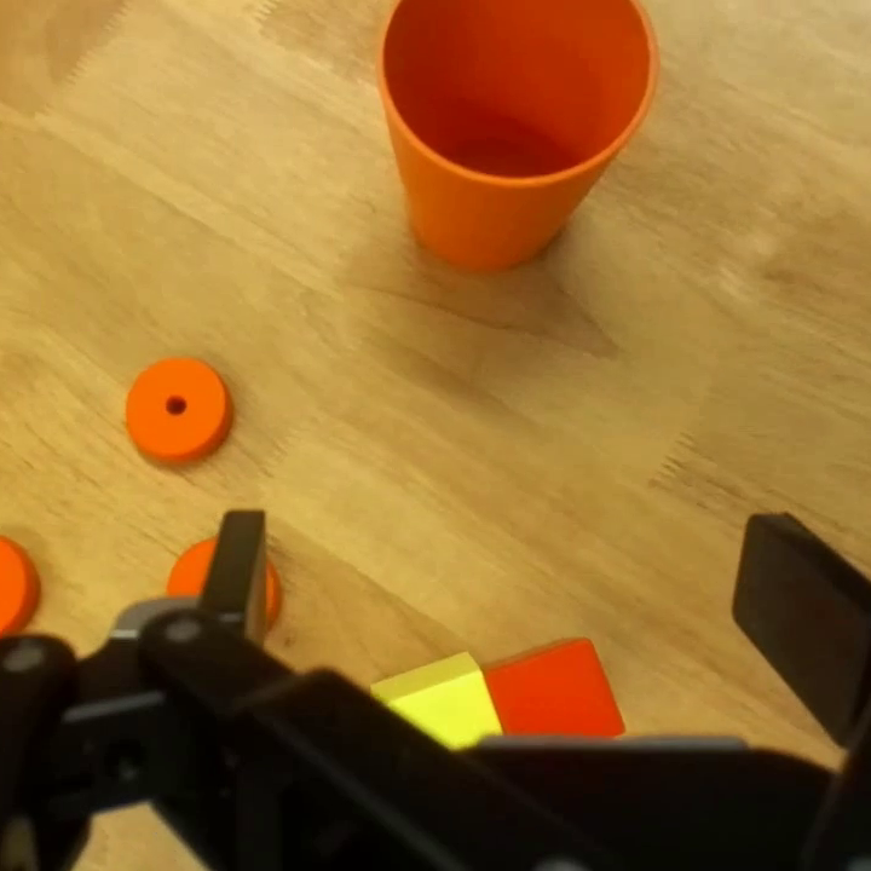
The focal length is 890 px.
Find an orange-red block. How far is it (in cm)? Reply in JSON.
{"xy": [549, 687], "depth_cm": 25.9}
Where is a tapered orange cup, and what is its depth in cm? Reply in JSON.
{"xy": [517, 76], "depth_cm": 29.7}
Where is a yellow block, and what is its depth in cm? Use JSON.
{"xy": [436, 693], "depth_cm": 26.3}
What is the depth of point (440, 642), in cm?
29.3
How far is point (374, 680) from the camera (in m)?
0.29
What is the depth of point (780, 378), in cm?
30.5
